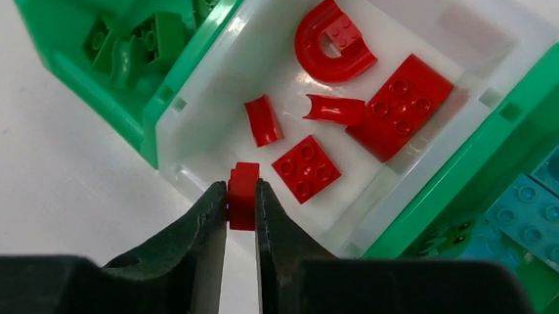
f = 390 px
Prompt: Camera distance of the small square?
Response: roughly 9 inches

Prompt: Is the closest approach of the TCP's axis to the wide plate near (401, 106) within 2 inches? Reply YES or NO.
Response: NO

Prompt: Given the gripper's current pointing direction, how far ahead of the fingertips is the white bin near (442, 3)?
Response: roughly 3 inches

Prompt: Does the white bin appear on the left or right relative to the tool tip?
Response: right

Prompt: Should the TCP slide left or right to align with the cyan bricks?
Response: right

